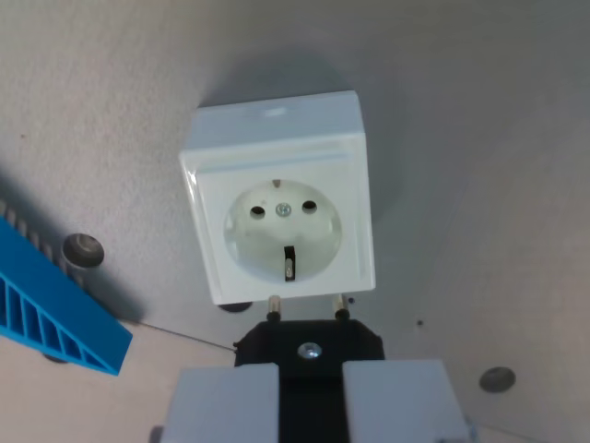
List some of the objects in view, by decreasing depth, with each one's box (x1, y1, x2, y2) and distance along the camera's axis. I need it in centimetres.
1. blue plastic part: [0, 218, 133, 375], 22.8 cm
2. white power socket: [180, 91, 375, 305], 19.5 cm

